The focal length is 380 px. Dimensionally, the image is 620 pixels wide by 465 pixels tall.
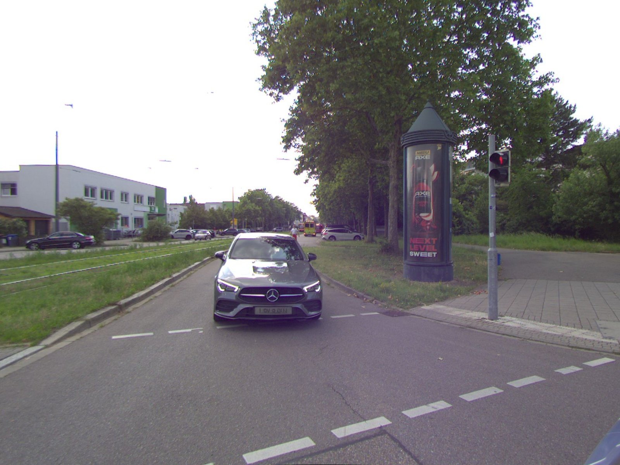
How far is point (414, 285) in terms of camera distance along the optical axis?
9780 mm

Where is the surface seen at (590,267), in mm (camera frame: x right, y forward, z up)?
(11174, 14911, -1330)

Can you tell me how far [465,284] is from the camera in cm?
1112

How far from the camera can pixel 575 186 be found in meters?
29.4

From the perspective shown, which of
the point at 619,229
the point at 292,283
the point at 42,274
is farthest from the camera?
the point at 619,229

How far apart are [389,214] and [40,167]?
161 feet

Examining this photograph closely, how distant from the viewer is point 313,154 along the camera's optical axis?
23212 mm

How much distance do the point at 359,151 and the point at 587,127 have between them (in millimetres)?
17170

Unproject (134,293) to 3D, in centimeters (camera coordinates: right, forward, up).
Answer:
(-372, 835, -125)

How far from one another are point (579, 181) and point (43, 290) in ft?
111

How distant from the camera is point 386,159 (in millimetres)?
20969

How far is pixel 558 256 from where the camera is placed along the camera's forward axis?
19498mm

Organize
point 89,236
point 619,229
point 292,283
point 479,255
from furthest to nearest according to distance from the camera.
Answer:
point 89,236, point 619,229, point 479,255, point 292,283

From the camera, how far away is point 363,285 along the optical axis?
983 cm

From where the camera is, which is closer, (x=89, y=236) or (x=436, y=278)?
(x=436, y=278)

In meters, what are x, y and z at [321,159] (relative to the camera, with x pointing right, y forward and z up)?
(0.67, 21.80, 4.00)

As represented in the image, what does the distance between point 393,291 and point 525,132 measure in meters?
12.4

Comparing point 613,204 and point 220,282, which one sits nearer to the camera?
point 220,282

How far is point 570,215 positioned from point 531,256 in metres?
12.6

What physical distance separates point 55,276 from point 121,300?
6.35 m

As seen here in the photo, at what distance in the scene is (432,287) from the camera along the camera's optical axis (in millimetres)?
9710

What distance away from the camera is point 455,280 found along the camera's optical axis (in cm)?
1142

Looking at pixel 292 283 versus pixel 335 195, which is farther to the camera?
pixel 335 195
